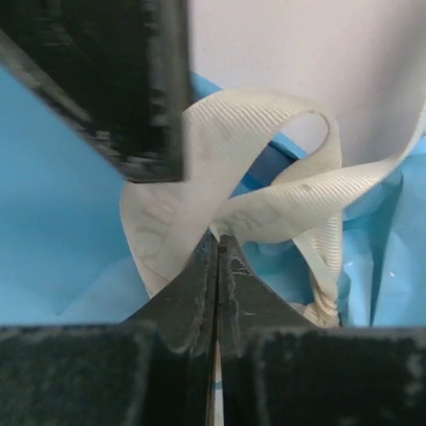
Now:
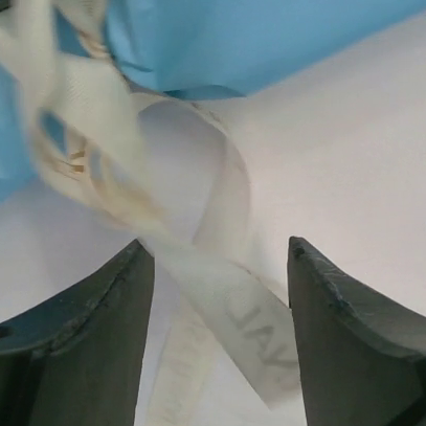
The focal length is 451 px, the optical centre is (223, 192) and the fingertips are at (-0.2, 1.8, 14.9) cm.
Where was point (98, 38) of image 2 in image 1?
[334, 297]
